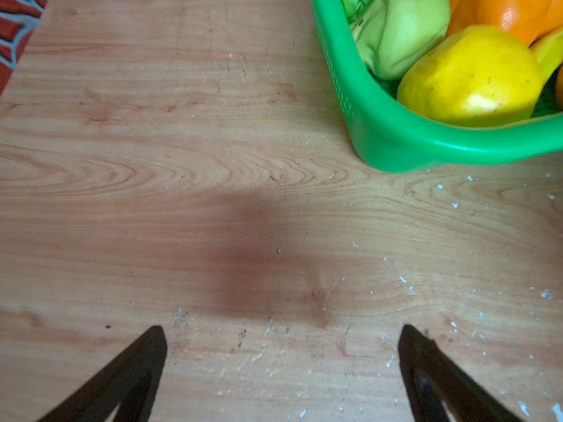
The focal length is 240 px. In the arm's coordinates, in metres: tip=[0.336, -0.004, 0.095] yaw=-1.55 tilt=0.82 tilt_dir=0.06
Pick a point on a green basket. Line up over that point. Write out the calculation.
Green basket: at (399, 141)
Where the gripper would land: (281, 320)
Error right in the image: about 0.061 m
Error up in the image: about 0.082 m
Image right, in the arm's axes = (cos(yaw), sin(yaw)) = (cos(-1.55), sin(-1.55)) = (0.021, -1.000)
Image up, in the arm's axes = (-sin(yaw), cos(yaw)) = (1.000, 0.021)
Move = error right * image right + error up * image up = 0.061 * (0.021, -1.000) + 0.082 * (1.000, 0.021) = (0.083, -0.059) m
New position = tip + move = (0.336, -0.004) + (0.083, -0.059) = (0.419, -0.063) m
Distance to move = sqrt(0.083^2 + (-0.059)^2) = 0.102 m
Lined up to begin with (within 0.02 m)? 0.102 >= 0.02, so no
